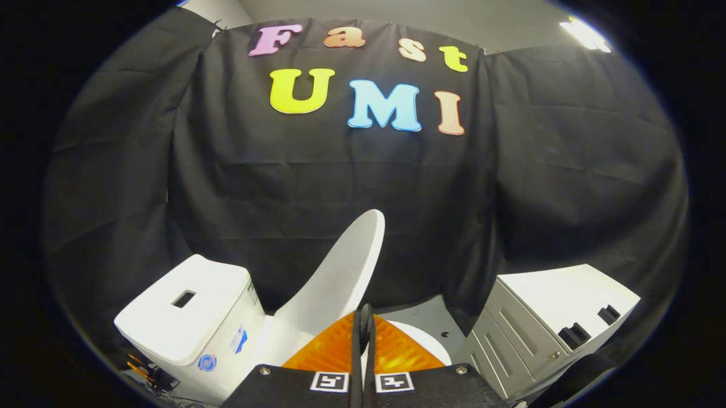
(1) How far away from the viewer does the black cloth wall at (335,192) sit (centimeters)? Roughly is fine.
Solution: The depth is 101cm.
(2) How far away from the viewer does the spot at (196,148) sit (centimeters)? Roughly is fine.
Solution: The depth is 85cm.
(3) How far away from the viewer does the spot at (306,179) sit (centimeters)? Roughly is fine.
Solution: The depth is 98cm.
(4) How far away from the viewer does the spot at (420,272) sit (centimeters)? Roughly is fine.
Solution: The depth is 117cm.
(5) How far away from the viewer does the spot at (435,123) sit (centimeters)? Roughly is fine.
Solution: The depth is 109cm.
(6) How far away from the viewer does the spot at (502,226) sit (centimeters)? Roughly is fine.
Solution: The depth is 104cm.
